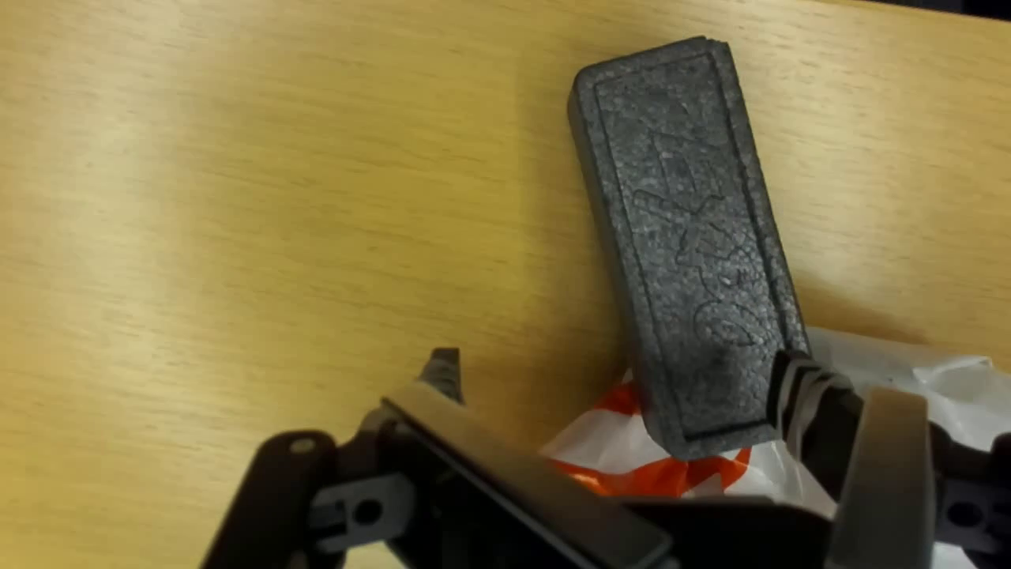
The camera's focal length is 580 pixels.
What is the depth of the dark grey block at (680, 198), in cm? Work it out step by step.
True span ≈ 12.2 cm
Edge pixels: (643, 51), (743, 447)
Span in the image = √((743 − 643)² + (447 − 51)²) = 408 px
Depth = focal length × true span / span in the image = 580 × 12.2 / 408 = 17.3 cm
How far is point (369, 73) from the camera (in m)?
0.205
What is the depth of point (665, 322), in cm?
17.1
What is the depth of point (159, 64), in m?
0.204
